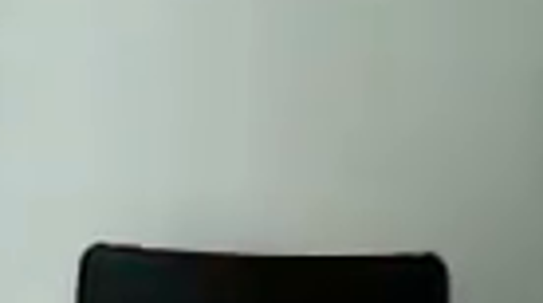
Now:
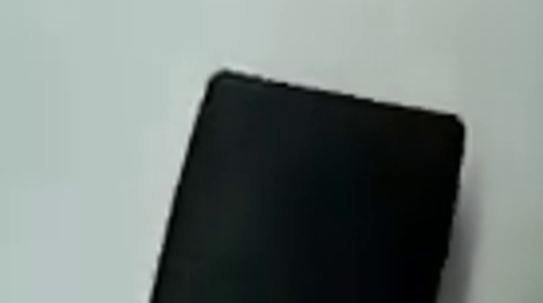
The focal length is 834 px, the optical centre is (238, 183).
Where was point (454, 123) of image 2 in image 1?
[431, 263]
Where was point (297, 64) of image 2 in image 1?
[188, 151]
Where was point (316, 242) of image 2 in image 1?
out of view
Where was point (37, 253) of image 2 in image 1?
out of view
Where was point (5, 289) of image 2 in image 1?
out of view
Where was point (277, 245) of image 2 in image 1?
out of view
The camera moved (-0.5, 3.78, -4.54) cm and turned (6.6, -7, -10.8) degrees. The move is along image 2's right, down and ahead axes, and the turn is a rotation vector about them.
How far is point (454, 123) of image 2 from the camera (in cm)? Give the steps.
Match in image 1: (431, 263)
Lens distortion: too large to triangulate
Depth by eye ~ 14.6 cm
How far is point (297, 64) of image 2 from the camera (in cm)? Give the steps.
Match in image 1: (188, 151)
Lens distortion: small
Corrected for the turn = (188, 151) rotated by (-6.6, 7, 10.8) degrees = (287, 248)
Shift in y = 248 - 64 = 184 px
Pixels from centre = 248 - 183 = 65 px
Depth = (focal length * move down - pixels from centre * move ahead) / shift = (834 * 3.78 - 65 * (-4.54)) / 184 = (3152.52 - (-295.1)) / 184 = 3447.62 / 184 = 18.7 cm
